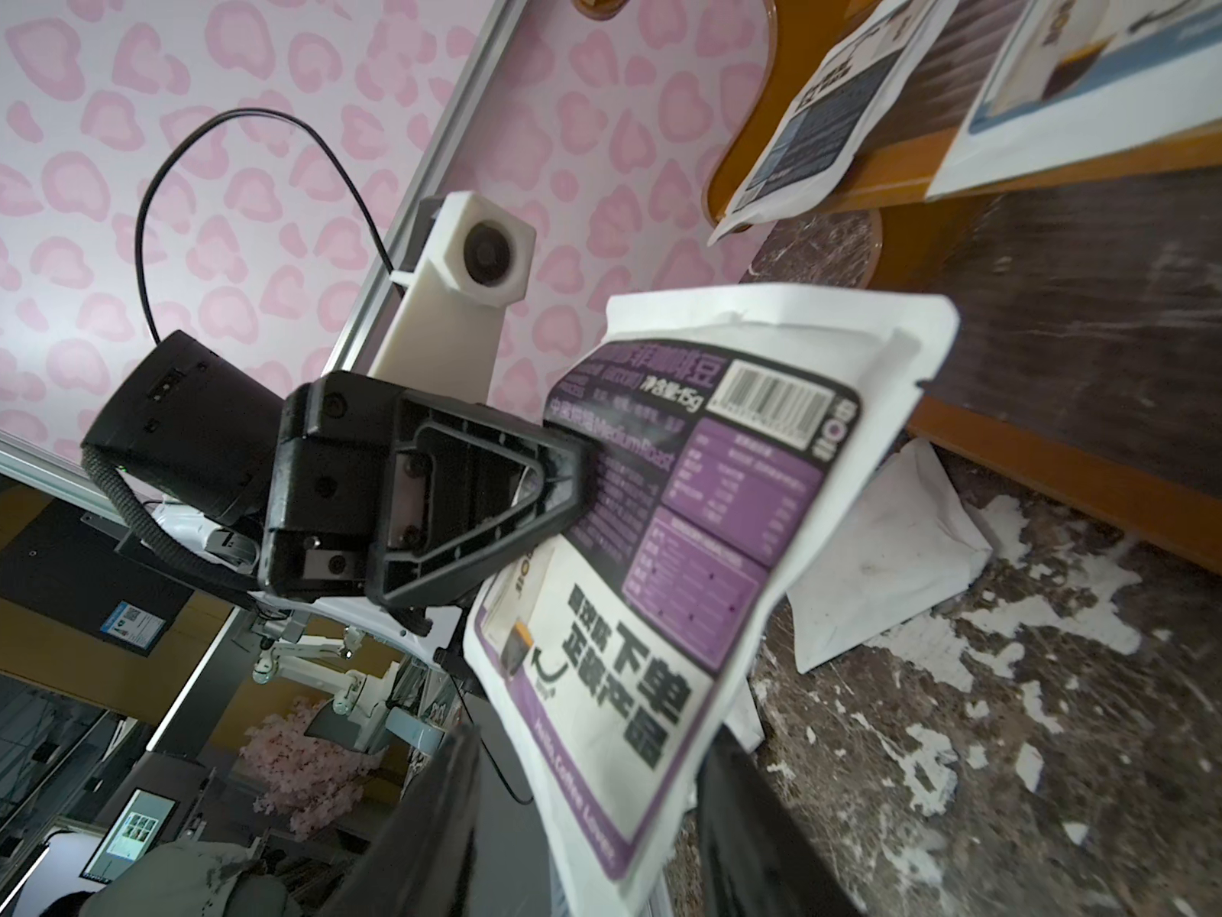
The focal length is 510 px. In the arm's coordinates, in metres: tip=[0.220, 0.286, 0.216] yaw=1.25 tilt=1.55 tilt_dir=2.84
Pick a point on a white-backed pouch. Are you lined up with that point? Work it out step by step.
White-backed pouch: at (744, 396)
Spot straight below the gripper: (625, 771)
Gap right in the picture ≈ 0.060 m
Gap up in the picture ≈ 0.035 m
Picture right, in the arm's axes = (cos(yaw), sin(yaw)) = (cos(1.25), sin(1.25)) = (0.315, 0.949)
Picture up, in the arm's axes = (-sin(yaw), cos(yaw)) = (-0.949, 0.315)
Move = gap right · picture right + gap up · picture up = 0.060 · (0.315, 0.949) + 0.035 · (-0.949, 0.315) = (-0.014, 0.068) m
Goal = tip + move = (0.220, 0.286) + (-0.014, 0.068) = (0.206, 0.354) m
Distance to move = √((-0.014)² + 0.068²) = 0.069 m
Lined up (within 0.02 m)? 0.069 ≥ 0.02, so no
